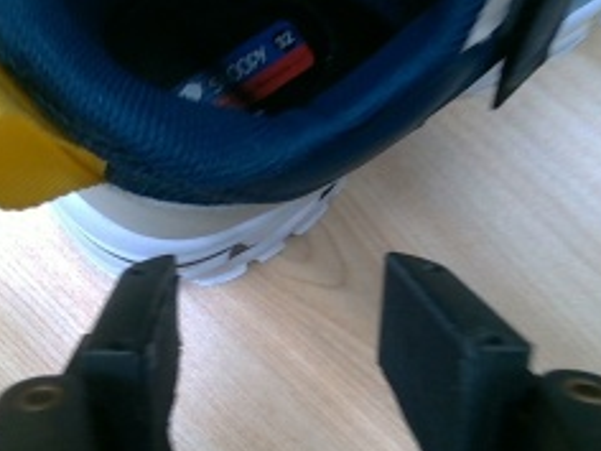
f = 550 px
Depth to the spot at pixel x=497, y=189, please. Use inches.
7.0 inches
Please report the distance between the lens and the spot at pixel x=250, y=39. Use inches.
5.7 inches
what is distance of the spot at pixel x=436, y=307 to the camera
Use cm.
8.5 centimeters
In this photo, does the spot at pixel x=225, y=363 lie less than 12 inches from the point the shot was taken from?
yep
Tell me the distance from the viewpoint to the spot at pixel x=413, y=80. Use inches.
3.7 inches
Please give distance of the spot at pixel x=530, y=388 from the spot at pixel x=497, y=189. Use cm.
11.3 centimeters
